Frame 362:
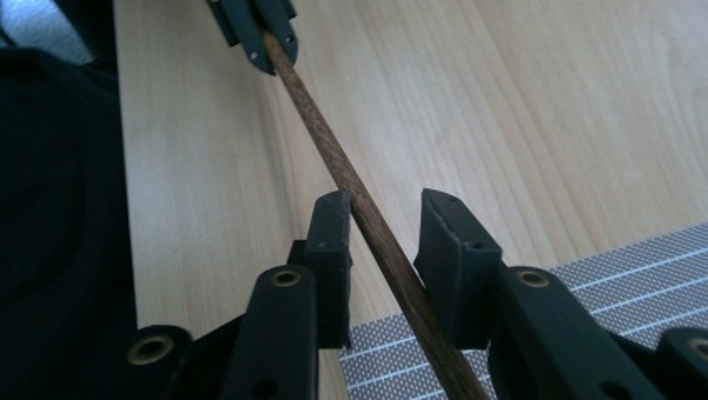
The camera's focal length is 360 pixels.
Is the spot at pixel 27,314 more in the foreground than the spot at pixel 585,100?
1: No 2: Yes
2
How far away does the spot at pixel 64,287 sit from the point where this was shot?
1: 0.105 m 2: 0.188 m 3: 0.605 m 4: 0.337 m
2
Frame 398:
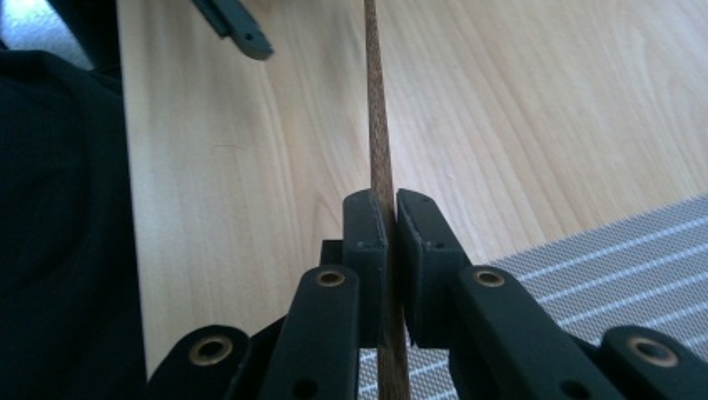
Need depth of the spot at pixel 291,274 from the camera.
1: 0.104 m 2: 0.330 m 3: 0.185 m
3
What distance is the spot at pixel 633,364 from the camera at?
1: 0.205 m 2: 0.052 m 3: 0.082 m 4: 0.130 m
2
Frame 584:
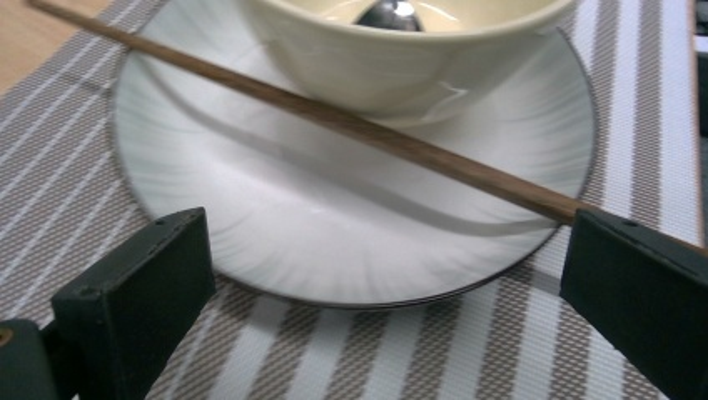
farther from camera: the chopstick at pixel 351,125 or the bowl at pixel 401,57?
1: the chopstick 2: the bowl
1
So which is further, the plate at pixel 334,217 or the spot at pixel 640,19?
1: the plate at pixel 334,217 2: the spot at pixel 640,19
2
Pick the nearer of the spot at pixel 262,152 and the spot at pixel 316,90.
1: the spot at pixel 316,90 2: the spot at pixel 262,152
1
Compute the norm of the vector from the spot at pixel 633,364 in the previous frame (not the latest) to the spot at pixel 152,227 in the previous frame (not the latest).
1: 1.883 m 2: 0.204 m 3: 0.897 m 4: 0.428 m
2
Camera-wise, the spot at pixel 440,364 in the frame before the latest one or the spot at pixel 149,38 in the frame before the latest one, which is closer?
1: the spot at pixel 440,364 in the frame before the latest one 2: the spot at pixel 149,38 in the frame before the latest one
1
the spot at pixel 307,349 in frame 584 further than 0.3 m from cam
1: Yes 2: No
2
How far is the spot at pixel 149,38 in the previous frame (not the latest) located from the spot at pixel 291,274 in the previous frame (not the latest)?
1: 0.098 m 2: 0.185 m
2
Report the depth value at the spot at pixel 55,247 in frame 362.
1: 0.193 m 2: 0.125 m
1
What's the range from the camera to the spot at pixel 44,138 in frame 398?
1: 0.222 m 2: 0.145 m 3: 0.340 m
1
